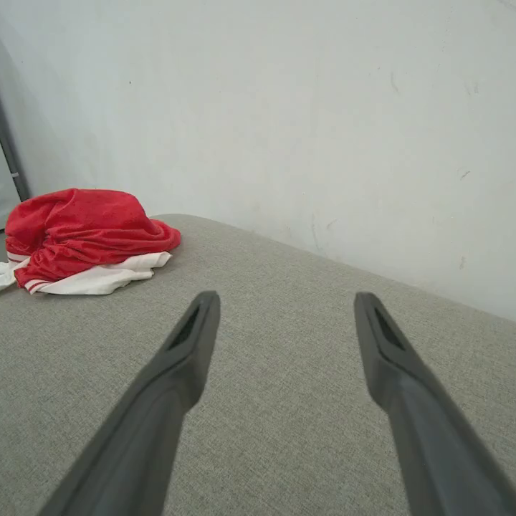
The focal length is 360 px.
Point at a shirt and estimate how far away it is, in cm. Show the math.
Pixel: (75, 236)
Opposite edges: (83, 294), (86, 189)
Apparent size = √((86 - 83)² + (294 - 189)²) = 105 px
True size ≈ 12.6 cm
Depth = focal length · true size / apparent size = 360 · 12.6 / 105 = 43.2 cm
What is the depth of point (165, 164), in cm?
87.2
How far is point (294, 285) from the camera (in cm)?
42.5
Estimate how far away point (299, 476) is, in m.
0.222
